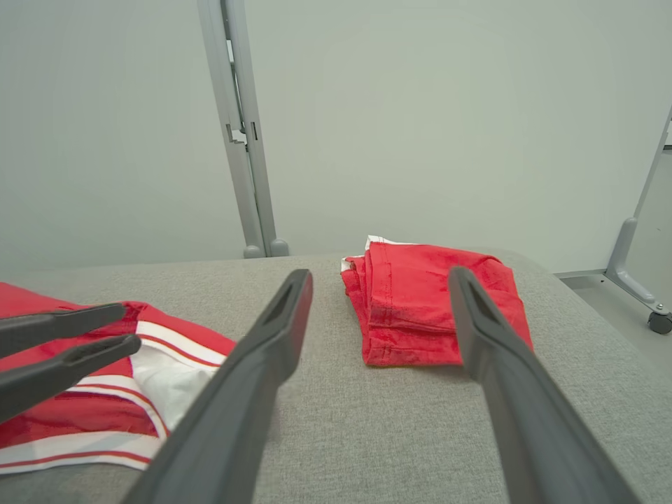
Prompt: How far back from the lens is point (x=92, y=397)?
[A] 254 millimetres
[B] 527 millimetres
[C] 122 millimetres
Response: [A]

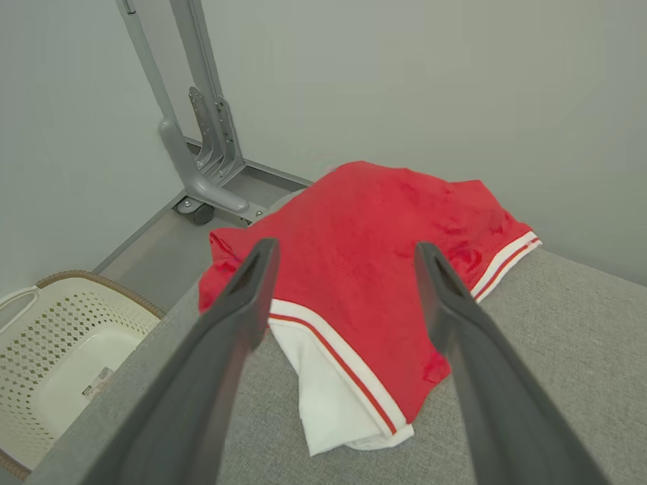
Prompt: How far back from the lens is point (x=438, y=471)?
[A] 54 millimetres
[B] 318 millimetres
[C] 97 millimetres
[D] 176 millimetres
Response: [D]

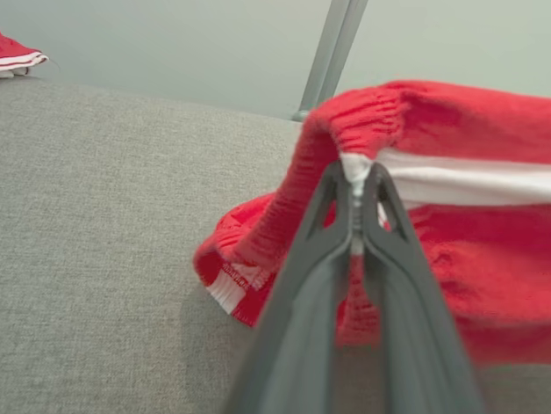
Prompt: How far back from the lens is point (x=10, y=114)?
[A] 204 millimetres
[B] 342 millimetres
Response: [B]

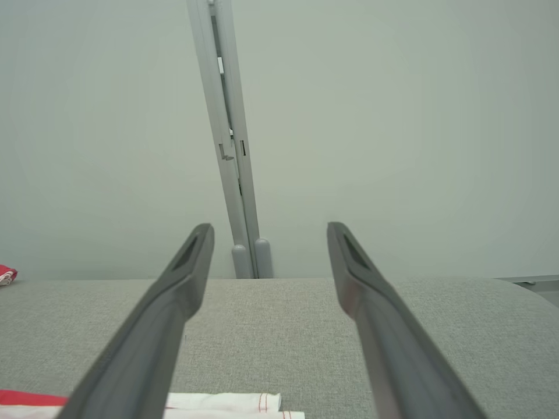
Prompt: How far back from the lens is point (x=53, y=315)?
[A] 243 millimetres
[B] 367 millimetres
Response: [B]

